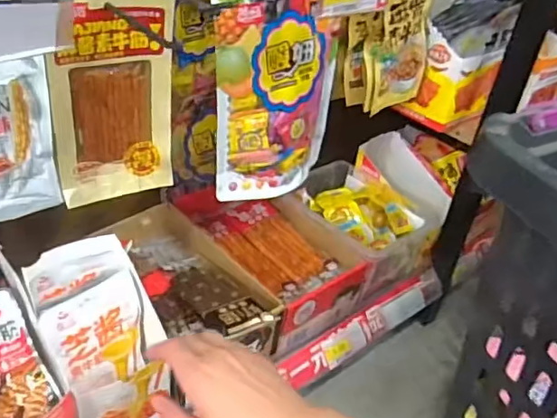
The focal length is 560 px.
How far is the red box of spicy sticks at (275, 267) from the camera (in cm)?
81.4
